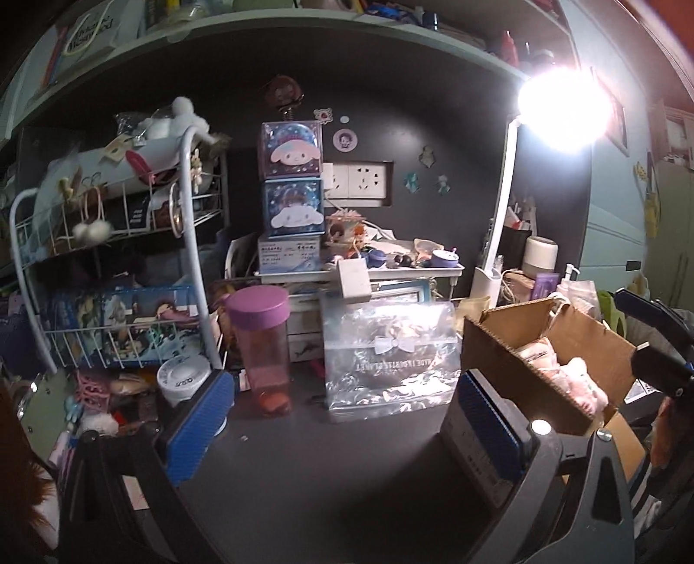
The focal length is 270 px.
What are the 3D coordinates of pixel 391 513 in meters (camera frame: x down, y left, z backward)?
(0.225, -0.047, -0.200)

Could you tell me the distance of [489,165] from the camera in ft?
1.796

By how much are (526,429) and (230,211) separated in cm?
53.2

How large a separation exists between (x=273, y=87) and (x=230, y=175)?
0.188m

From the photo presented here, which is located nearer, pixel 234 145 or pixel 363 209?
pixel 234 145

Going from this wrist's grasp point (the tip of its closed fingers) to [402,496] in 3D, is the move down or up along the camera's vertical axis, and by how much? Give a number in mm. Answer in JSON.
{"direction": "down", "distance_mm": 182}

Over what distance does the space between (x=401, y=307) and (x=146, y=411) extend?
41.8cm

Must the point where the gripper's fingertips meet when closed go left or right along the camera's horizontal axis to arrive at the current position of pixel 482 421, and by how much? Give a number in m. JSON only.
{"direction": "right", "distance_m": 0.052}

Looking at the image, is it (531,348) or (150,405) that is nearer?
(531,348)

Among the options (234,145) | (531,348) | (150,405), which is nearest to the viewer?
(531,348)

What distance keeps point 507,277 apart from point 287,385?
1.827 ft

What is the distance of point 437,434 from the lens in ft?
0.972

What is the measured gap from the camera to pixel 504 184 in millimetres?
399

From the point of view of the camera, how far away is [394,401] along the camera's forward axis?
348mm

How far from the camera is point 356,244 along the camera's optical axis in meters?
0.438

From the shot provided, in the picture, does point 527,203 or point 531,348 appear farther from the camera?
point 527,203

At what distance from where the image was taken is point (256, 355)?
282mm

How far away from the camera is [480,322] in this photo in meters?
0.228

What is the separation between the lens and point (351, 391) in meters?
0.347

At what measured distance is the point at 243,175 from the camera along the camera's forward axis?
44.7cm

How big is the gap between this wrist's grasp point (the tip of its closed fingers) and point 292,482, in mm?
211

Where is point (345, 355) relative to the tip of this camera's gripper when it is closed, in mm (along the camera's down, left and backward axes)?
(53, 0, -232)

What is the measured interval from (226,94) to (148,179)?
0.307 metres

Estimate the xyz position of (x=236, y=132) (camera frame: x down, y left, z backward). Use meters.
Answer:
(-0.307, 0.209, -0.410)

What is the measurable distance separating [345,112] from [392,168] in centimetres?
15.7

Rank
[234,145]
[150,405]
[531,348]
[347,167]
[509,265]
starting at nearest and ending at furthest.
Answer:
[531,348] → [150,405] → [234,145] → [347,167] → [509,265]

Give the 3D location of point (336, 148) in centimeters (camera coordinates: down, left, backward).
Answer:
(-29.0, 1.9, -47.7)
